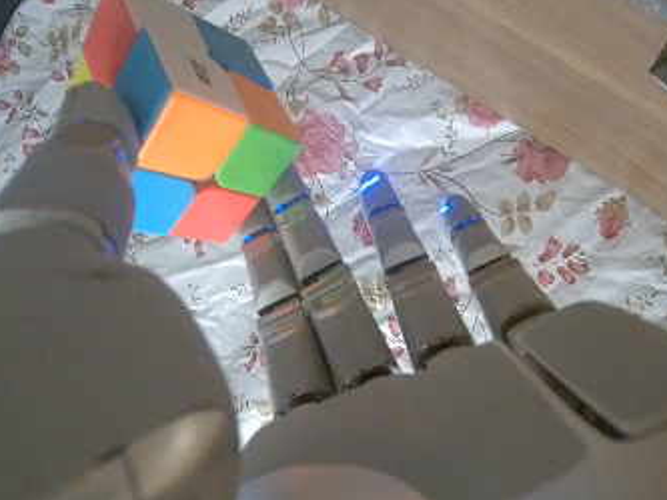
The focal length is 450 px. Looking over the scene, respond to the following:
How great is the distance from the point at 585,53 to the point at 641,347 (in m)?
0.33

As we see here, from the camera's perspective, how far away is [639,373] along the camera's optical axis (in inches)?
2.40

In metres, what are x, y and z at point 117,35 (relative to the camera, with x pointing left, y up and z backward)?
(0.060, 0.055, -0.132)

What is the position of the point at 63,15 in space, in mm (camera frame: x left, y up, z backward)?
(384, 308, -683)

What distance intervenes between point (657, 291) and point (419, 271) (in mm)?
456

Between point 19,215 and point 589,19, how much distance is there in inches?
13.29

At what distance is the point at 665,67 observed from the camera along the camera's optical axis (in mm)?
218

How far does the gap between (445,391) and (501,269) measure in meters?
0.07

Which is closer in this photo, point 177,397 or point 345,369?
point 177,397

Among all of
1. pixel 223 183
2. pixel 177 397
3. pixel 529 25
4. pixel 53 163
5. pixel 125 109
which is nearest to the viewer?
pixel 177 397

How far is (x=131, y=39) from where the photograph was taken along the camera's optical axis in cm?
12.8

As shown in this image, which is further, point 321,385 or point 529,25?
point 529,25

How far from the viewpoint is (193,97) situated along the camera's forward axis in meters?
0.12

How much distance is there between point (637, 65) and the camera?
299 millimetres

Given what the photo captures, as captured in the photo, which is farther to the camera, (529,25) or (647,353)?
(529,25)

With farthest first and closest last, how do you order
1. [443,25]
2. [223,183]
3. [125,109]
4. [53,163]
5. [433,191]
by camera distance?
[433,191] > [443,25] > [223,183] > [125,109] > [53,163]

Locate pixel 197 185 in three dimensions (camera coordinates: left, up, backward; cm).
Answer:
(4.2, 1.8, -14.3)

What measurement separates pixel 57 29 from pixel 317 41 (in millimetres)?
392

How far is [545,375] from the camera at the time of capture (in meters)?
0.07

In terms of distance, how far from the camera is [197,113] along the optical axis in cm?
12.2

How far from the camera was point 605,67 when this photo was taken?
323 millimetres

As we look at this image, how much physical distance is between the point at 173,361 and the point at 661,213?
0.56m

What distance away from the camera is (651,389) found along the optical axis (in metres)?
0.06
